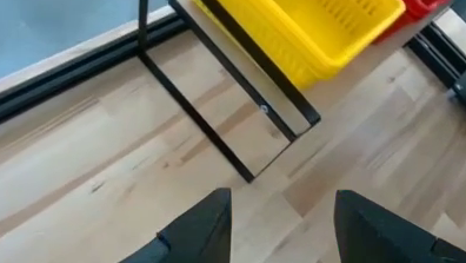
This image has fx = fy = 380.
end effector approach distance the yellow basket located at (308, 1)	0.292 m.
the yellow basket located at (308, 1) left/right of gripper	Right.
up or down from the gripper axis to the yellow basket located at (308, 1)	Up.
